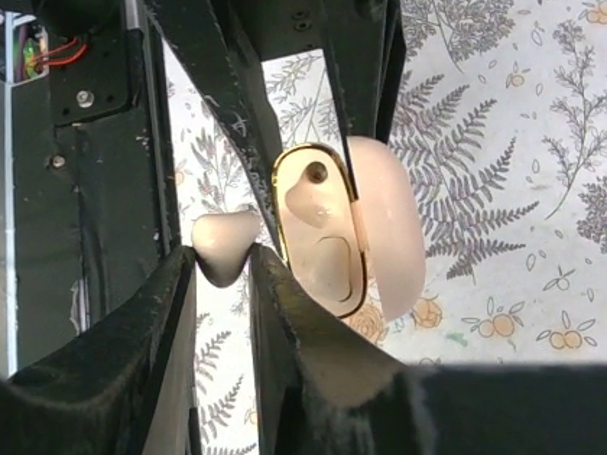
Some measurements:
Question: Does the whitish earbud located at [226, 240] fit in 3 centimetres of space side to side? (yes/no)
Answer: Yes.

